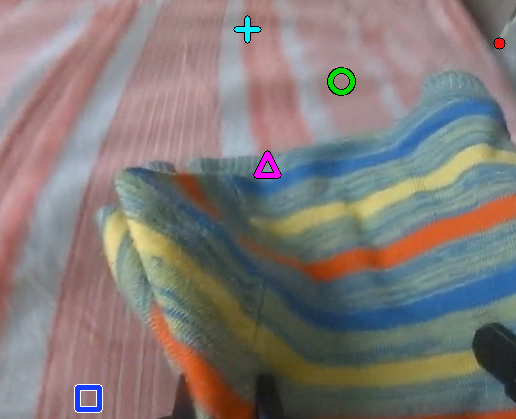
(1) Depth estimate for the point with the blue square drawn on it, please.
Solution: approx. 15 cm
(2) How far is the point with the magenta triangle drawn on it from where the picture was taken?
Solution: approx. 23 cm
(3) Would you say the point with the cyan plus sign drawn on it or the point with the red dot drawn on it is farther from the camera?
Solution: the point with the red dot drawn on it
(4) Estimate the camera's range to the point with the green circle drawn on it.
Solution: approx. 45 cm
